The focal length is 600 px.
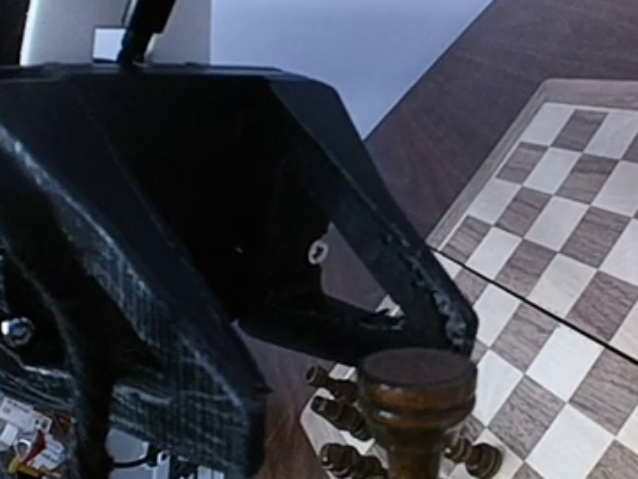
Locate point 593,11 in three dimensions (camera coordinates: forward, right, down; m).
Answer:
(0.429, 0.221, -0.188)

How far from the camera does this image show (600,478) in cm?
19.0

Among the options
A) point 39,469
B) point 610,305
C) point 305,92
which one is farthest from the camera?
point 39,469

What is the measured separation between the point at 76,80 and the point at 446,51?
1.887 ft

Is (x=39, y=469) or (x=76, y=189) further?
(x=39, y=469)

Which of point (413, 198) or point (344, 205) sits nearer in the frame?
point (344, 205)

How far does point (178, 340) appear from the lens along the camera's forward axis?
0.251ft

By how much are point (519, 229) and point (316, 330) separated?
0.690 ft

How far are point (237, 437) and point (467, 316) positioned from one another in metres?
0.047

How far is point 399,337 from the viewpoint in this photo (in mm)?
114

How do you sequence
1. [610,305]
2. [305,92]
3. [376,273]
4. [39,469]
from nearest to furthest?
[376,273] < [305,92] < [610,305] < [39,469]

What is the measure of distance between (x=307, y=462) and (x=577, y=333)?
22.5cm

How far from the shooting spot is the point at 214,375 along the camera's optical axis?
0.240 feet

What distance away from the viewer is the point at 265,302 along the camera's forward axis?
0.151 metres

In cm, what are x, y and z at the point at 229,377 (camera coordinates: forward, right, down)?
(7.2, -1.1, 1.7)

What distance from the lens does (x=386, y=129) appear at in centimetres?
63.3

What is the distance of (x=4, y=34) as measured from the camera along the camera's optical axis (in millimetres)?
162

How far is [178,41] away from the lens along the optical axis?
145 mm

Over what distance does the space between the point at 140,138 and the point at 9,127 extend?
0.121ft

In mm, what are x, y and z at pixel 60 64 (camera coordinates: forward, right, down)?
(130, -63, -40)

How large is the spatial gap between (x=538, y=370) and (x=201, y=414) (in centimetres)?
20.6

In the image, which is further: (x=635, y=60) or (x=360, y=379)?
(x=635, y=60)

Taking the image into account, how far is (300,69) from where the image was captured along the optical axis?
667mm
